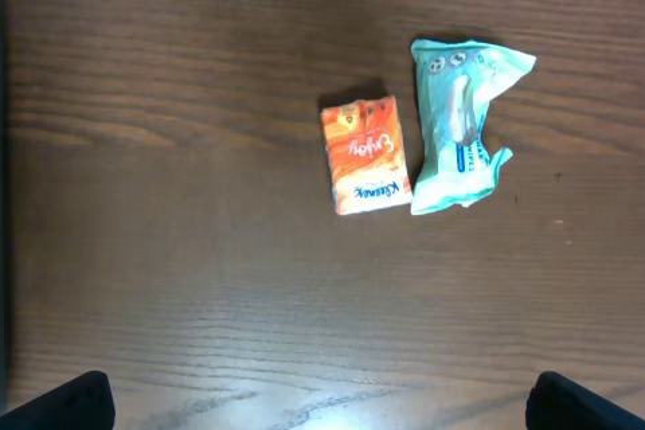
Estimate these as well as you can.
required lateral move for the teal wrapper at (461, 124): right
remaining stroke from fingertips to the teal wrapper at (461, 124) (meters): 0.22
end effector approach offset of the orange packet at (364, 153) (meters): 0.22
